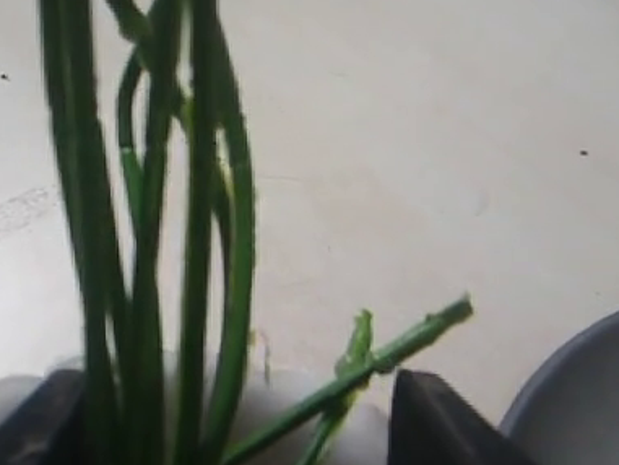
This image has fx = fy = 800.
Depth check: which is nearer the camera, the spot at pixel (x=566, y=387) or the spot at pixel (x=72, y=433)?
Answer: The closer one is the spot at pixel (x=72, y=433).
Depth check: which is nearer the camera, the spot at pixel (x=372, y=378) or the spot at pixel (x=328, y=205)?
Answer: The closer one is the spot at pixel (x=372, y=378).
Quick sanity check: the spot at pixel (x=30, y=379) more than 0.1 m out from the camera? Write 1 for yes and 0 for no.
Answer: 1
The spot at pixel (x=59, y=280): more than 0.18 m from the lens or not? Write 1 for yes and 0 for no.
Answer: 1
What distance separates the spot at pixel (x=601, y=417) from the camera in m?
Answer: It's about 0.240 m away.
